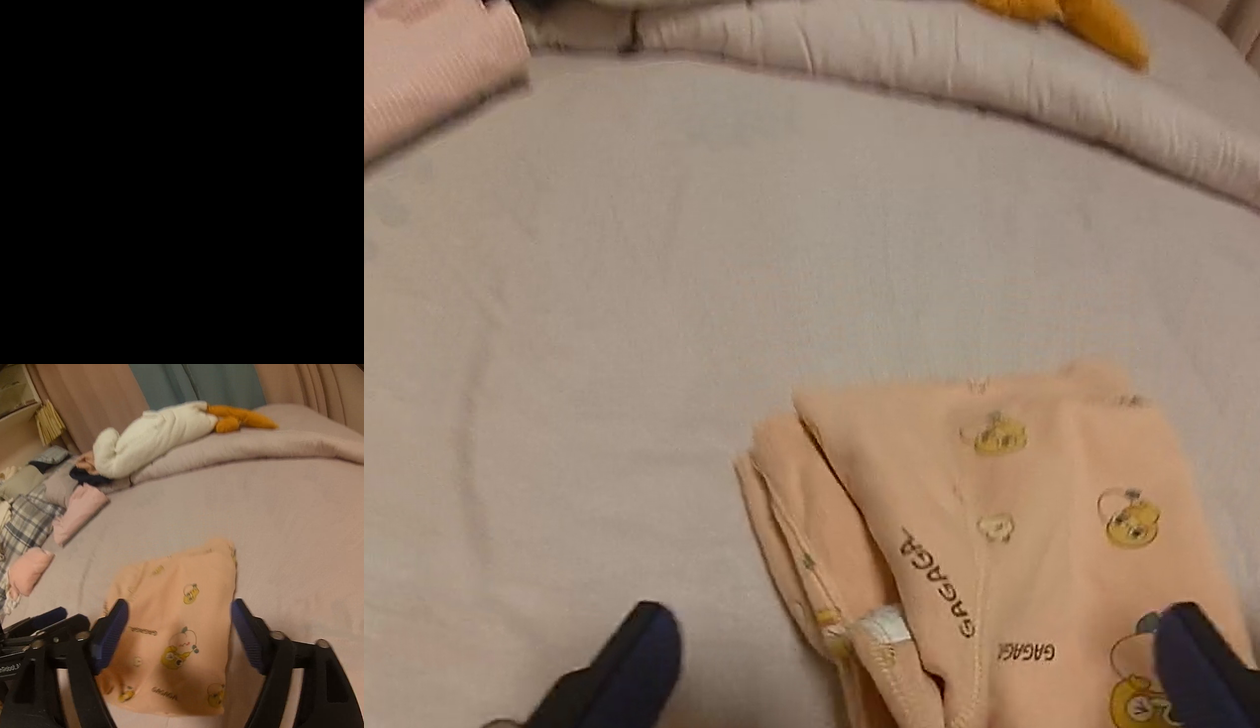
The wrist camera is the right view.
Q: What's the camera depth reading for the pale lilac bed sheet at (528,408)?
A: about 23.9 cm
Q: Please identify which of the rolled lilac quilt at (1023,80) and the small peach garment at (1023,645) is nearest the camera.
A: the small peach garment
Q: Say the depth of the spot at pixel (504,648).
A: about 17.1 cm
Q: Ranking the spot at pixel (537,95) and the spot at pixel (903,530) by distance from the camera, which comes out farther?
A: the spot at pixel (537,95)
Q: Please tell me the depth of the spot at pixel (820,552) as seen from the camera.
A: about 19.4 cm
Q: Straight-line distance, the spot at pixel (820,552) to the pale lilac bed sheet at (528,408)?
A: about 14.0 cm
